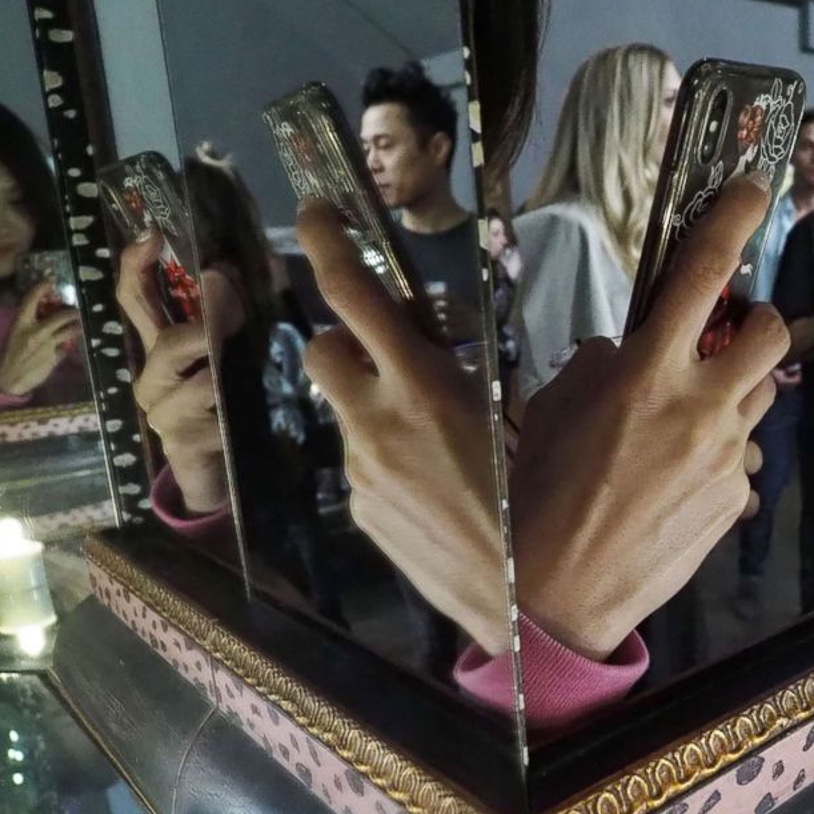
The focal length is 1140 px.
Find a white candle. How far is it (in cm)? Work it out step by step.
Location: (19, 581)
Edges: (7, 518), (28, 630)
Apparent size = sqrt((28 - 7)**2 + (630 - 518)**2) = 114 px
Real size ~ 7.0 cm
Depth = focal length * real size / apparent size = 1140 * 7.0 / 114 = 70.0 cm
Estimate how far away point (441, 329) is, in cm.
40.3
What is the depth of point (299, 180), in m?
0.442
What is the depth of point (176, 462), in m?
0.610
